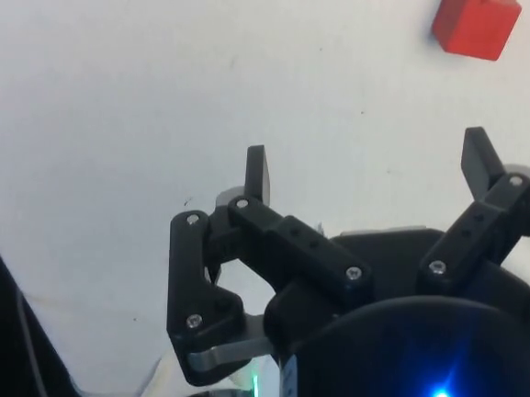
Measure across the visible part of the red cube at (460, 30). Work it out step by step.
Actual size ≈ 7.1 cm
Endpoints: (431, 30), (512, 30)
Size in the image = 512 − 431 = 81 px
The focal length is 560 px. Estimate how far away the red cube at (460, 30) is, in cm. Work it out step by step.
Distance = focal length × actual size ÷ size in the image = 560 × 7.1 ÷ 81 = 49.1 cm
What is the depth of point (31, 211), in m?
0.623
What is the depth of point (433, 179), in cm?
63.9
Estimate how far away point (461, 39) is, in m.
0.481
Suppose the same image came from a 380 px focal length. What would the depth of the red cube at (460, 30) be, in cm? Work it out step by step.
Distance = focal length × actual size ÷ size in the image = 380 × 7.1 ÷ 81 = 33.3 cm
